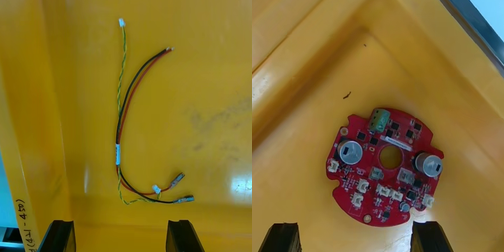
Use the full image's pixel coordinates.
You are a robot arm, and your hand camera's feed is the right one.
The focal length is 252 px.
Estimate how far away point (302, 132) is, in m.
0.191
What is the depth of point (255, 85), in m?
0.150
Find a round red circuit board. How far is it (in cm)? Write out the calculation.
Position in the image: (384, 166)
Opposite edges: (368, 224), (398, 110)
Span in the image = √((398 - 368)² + (224 - 110)²) = 118 px
Real span ≈ 9.0 cm
Distance from the camera = focal length × real span / span in the image = 252 × 9.0 / 118 = 19.2 cm
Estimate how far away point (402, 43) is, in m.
0.179
